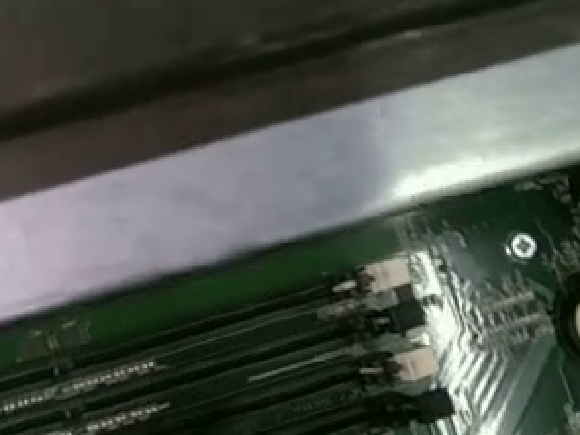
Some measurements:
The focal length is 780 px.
The distance between the lens and pixel (494, 289) is 8.1in.
The distance between the lens and pixel (193, 385) is 7.4in.
The distance between the lens and pixel (434, 271) is 8.0in.
The distance between the lens and pixel (151, 271) is 1.7in.
The distance between the lens and pixel (316, 394) is 7.5in.
The distance between the lens and pixel (345, 349) is 7.6in.
The estimated depth of pixel (418, 341) from the camera is 7.2in.
Measured point to point, pixel (345, 349) and pixel (494, 289) are 1.7in apart.
